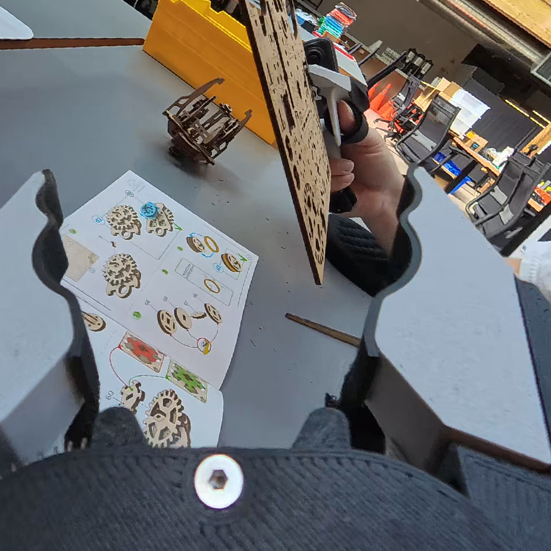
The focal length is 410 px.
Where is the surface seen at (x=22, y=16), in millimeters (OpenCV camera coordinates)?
(-310, -316, 418)

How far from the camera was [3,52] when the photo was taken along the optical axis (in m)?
0.345

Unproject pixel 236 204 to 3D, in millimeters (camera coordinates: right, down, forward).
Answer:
(-44, -80, 428)

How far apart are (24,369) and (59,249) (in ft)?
0.133

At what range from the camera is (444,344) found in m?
0.078

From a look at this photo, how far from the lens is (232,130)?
1.370ft

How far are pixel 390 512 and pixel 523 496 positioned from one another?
0.019m

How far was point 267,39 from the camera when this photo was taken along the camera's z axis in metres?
0.177

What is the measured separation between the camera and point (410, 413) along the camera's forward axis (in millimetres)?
72

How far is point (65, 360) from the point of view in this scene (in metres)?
0.069

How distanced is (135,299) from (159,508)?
0.215 m

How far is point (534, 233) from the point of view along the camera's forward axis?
3.318ft

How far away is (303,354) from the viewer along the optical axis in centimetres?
33.3

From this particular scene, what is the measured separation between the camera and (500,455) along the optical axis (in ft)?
0.217

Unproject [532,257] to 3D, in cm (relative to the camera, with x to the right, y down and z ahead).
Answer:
(28.0, -2.9, 49.3)
